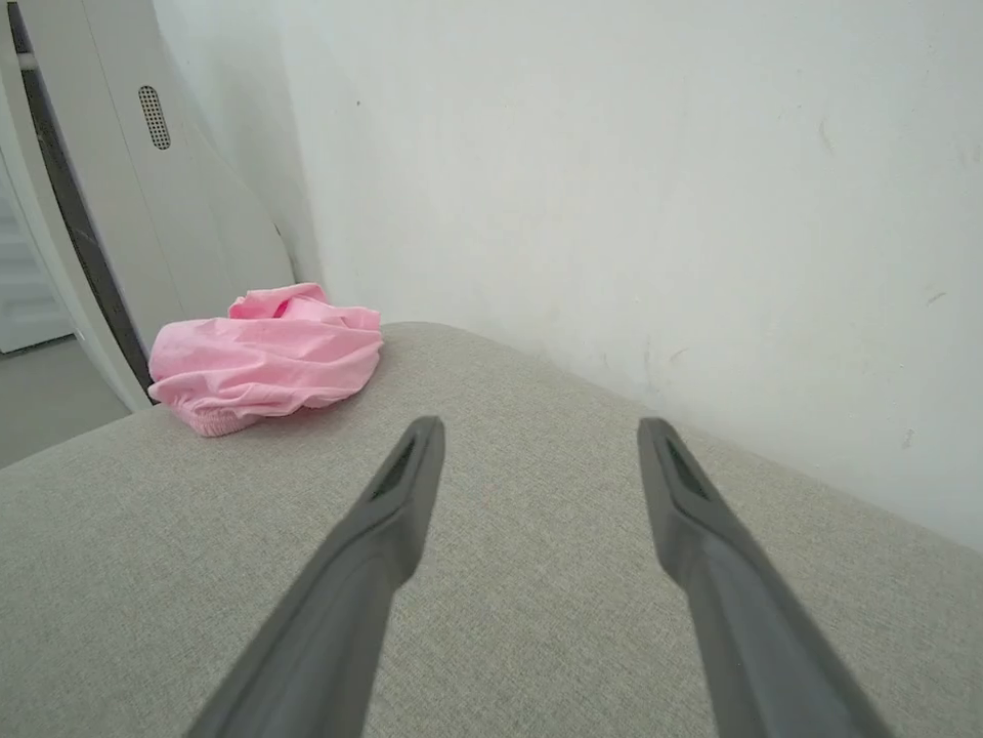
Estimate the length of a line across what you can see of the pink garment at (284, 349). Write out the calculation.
True size ≈ 20.2 cm
Endpoints: (150, 387), (379, 323)
Apparent size = √((379 - 150)² + (387 - 323)²) = 238 px
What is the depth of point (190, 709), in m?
0.206
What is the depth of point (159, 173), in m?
0.758
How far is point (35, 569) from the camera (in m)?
0.274
